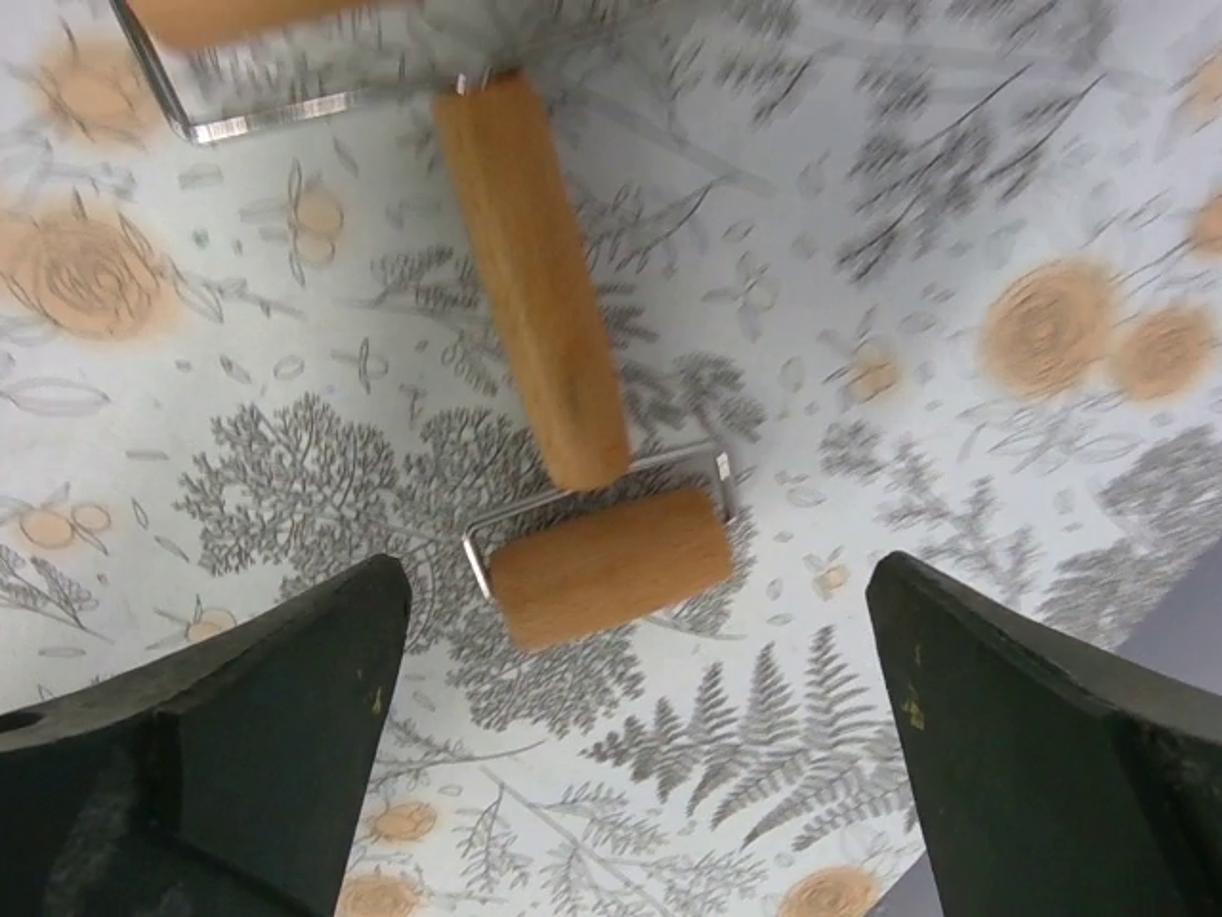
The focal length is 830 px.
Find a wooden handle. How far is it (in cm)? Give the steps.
Position in the image: (501, 161)
Edge pixels: (482, 89), (593, 487)
Size in pixels = sqrt((593 - 482)^2 + (487 - 89)^2) = 413 px
Real size: about 9.0 cm
Distance = focal length * real size / size in pixels = 830 * 9.0 / 413 = 18.1 cm
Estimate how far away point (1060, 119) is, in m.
0.202
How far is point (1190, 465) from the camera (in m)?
0.261
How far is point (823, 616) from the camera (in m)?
0.262
